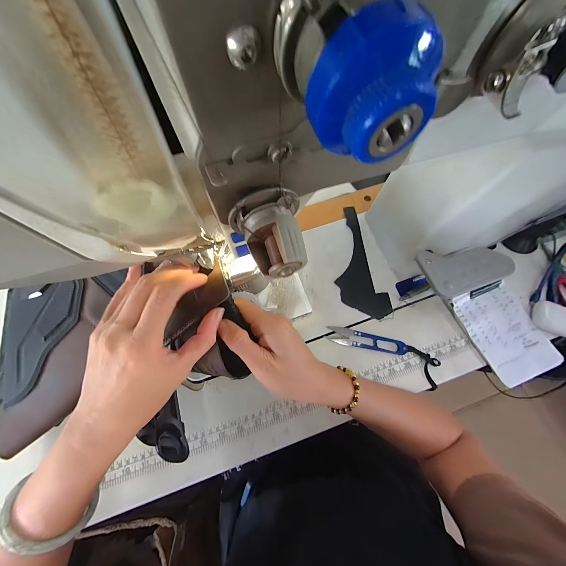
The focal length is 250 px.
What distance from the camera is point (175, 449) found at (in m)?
0.234

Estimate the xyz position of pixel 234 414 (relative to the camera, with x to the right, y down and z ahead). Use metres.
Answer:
(-0.069, 0.185, 0.355)

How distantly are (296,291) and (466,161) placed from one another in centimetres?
26.1

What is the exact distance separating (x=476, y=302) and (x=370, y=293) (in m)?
0.168

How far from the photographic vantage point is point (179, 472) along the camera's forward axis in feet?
1.093

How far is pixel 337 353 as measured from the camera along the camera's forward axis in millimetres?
386

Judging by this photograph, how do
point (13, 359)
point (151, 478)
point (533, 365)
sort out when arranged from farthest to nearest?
point (533, 365)
point (151, 478)
point (13, 359)

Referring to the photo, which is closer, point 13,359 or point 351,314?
point 13,359

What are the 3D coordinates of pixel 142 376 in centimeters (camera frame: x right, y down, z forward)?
(-9.6, 6.4, 17.1)

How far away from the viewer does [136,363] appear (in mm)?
166

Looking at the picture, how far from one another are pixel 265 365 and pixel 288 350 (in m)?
0.023

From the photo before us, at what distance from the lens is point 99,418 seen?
0.574ft

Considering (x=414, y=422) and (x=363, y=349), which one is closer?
(x=414, y=422)

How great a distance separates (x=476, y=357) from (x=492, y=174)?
0.941 feet

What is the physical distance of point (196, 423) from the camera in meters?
0.352

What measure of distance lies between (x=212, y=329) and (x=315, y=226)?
0.308 metres

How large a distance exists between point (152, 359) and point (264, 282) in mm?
142

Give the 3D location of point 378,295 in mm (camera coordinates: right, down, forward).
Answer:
(159, 20, 419)

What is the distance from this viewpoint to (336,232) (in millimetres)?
449

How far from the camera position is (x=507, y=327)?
1.296 ft

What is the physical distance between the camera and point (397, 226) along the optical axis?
374 millimetres

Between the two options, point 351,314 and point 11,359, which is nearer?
point 11,359

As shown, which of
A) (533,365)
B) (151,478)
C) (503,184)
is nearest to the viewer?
(503,184)
